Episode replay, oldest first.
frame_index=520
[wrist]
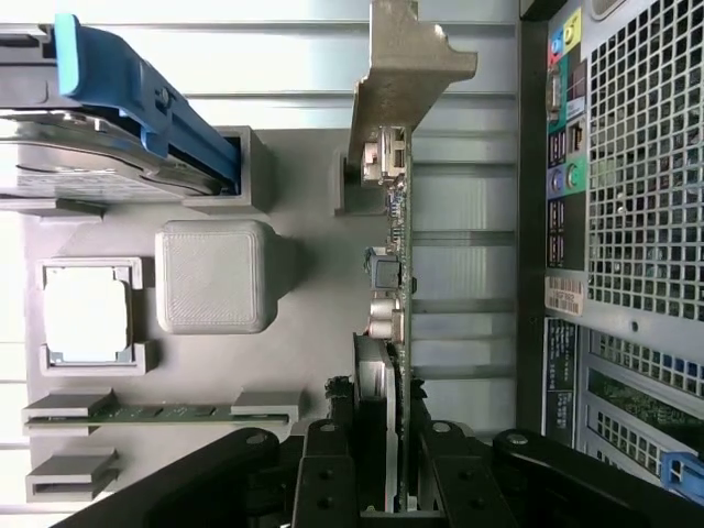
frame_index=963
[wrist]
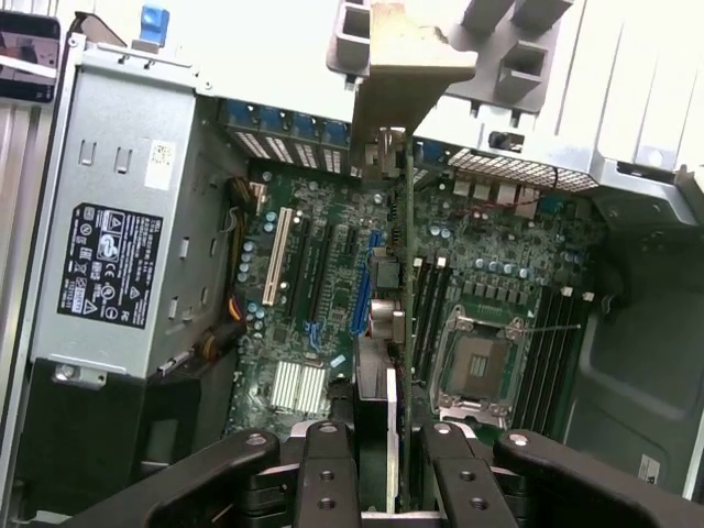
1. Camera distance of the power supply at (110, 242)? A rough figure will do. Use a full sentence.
In this image, the depth of the power supply at (110, 242) is roughly 24cm.
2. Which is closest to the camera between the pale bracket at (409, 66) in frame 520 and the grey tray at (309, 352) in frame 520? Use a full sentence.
Of the pale bracket at (409, 66) in frame 520 and the grey tray at (309, 352) in frame 520, the shallower in depth is the pale bracket.
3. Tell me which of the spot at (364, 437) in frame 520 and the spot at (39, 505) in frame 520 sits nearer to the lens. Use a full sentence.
Of the two, the spot at (364, 437) in frame 520 and the spot at (39, 505) in frame 520, the one nearest the camera is the spot at (364, 437) in frame 520.
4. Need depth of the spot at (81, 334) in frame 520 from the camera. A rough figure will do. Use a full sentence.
From the lens, the spot at (81, 334) in frame 520 is about 23cm away.
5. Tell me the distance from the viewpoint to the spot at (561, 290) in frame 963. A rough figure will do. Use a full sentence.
From the look of it, the spot at (561, 290) in frame 963 is 38cm from the camera.
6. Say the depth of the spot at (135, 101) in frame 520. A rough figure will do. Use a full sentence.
In camera coordinates, the spot at (135, 101) in frame 520 has a depth of 10cm.
